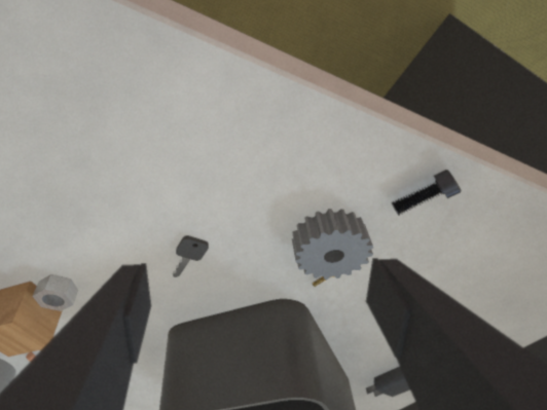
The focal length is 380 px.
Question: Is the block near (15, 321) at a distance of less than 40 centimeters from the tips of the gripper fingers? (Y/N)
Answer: Y.

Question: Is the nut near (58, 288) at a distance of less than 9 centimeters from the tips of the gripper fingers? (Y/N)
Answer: N.

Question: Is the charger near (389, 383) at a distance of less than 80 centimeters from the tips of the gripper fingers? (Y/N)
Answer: Y.

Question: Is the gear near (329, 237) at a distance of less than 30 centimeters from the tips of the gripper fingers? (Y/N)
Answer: Y.

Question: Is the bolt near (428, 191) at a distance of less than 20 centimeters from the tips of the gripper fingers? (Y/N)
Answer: Y.

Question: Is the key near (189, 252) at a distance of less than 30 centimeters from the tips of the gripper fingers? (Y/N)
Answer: Y.

